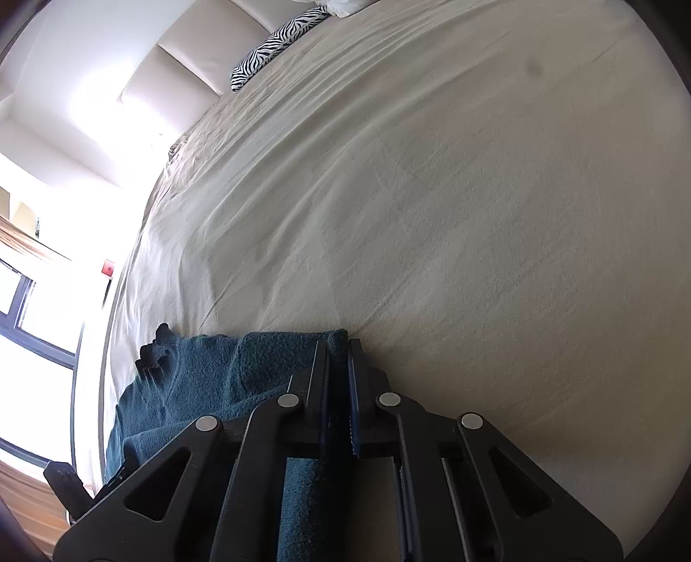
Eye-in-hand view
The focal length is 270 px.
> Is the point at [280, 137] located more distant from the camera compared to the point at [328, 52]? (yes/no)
no
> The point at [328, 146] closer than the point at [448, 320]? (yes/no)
no
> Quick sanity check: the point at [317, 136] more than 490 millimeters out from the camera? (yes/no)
no
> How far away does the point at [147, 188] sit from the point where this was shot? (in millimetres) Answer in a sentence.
The point at [147, 188] sits about 1683 millimeters away.
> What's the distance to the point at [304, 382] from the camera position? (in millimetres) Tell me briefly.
Looks like 96 millimeters.
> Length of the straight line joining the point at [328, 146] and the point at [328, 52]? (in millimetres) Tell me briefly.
Roughly 312 millimeters in a straight line.
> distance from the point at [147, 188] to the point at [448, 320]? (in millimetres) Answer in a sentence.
That's roughly 2372 millimeters.
